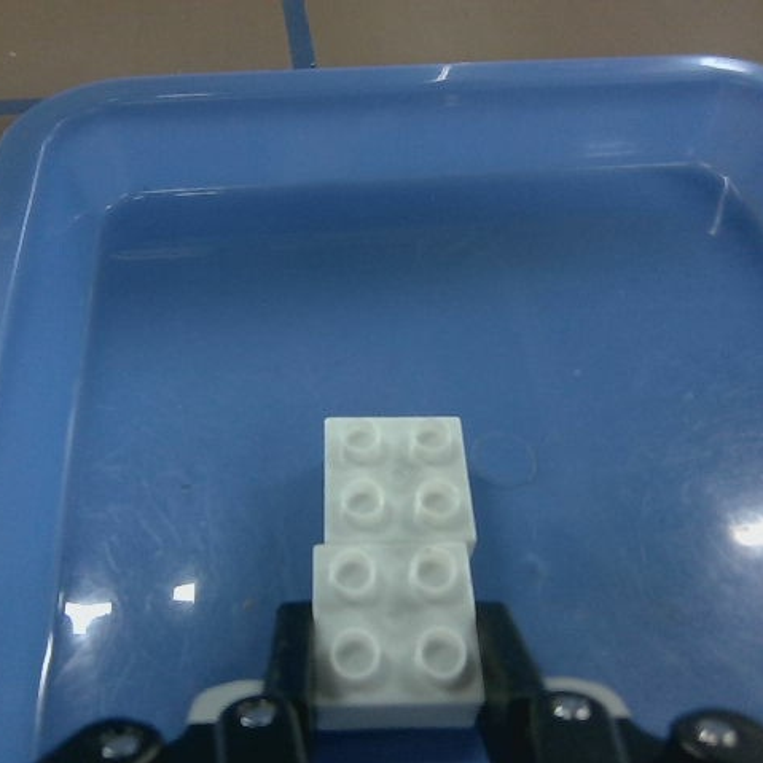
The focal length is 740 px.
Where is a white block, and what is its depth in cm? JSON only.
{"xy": [395, 478], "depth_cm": 16.3}
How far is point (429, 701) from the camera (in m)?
0.134
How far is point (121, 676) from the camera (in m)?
0.155
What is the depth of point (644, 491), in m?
0.184
